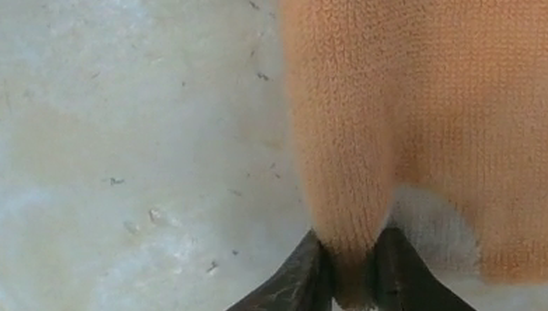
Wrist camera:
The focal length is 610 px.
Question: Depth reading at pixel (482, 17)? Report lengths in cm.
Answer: 12.4

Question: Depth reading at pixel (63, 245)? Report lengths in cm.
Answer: 15.3

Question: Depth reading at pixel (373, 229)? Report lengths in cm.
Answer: 13.4

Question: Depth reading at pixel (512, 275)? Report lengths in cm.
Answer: 14.5

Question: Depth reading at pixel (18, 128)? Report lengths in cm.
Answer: 14.4

